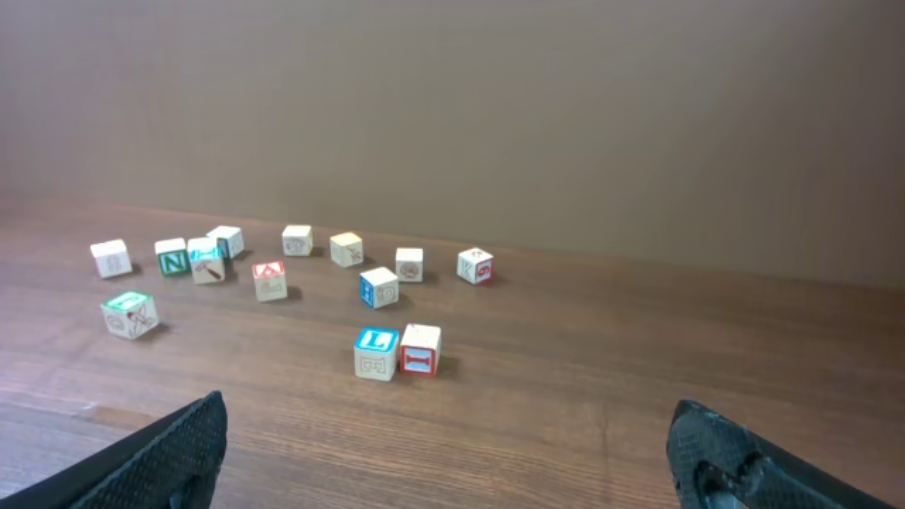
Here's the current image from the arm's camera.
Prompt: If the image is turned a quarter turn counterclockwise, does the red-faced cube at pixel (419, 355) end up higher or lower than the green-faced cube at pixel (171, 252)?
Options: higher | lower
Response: higher

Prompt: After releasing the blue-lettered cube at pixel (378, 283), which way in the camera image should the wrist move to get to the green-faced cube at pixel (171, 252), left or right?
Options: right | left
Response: left

